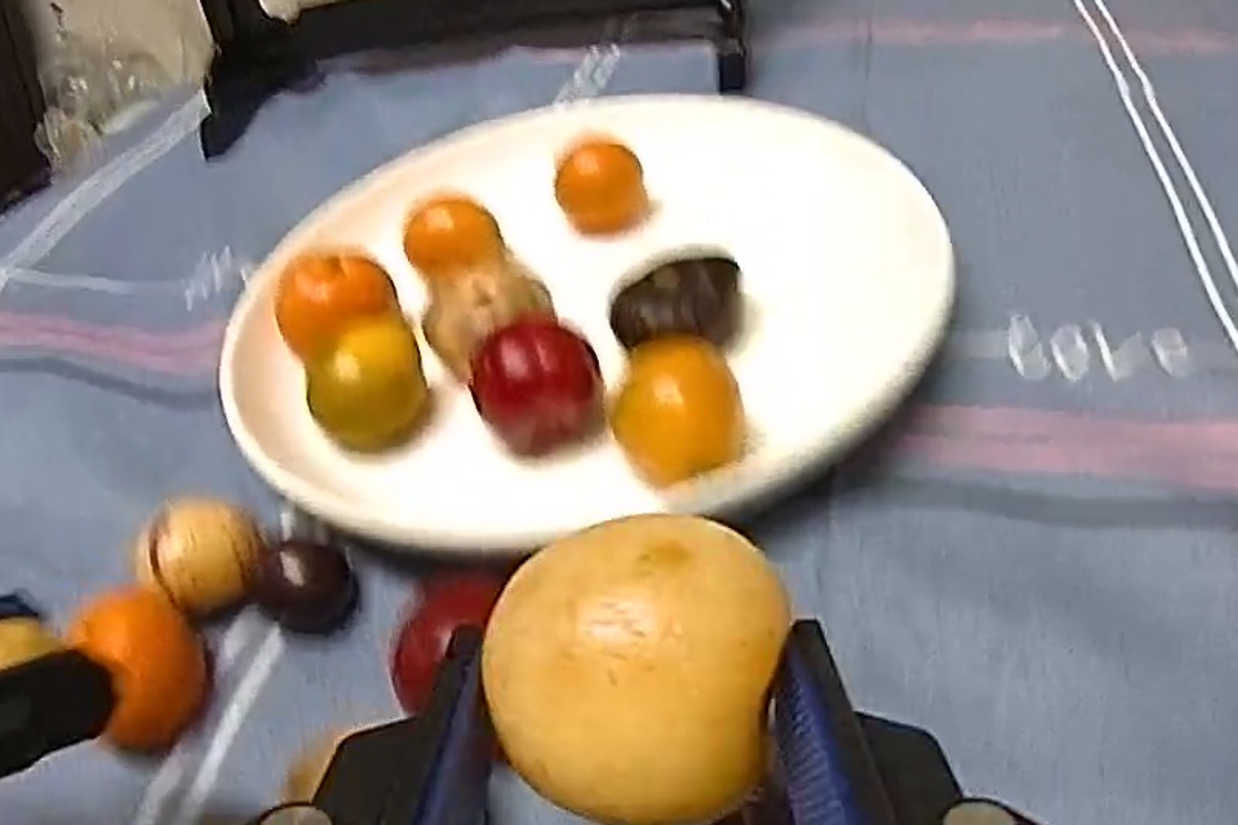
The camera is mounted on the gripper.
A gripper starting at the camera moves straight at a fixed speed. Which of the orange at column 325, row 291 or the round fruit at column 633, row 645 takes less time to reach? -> the round fruit
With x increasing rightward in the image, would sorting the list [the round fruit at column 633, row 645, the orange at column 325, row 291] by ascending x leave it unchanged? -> no
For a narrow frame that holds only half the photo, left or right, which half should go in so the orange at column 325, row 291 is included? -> left
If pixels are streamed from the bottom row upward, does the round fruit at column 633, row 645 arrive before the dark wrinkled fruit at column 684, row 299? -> yes
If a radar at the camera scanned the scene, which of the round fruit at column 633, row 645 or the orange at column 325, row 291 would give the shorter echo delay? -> the round fruit
